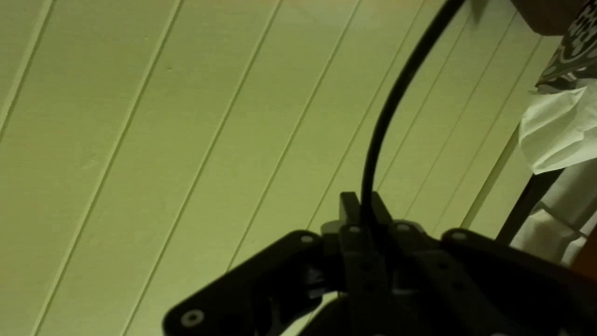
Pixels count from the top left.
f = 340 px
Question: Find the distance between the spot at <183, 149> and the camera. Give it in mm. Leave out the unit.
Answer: 355

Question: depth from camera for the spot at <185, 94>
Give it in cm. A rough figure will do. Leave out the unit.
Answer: 34

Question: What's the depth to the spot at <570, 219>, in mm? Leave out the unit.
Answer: 727

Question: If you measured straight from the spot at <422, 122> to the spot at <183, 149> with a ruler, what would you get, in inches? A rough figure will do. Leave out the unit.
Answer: 13

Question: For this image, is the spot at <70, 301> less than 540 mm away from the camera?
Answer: yep

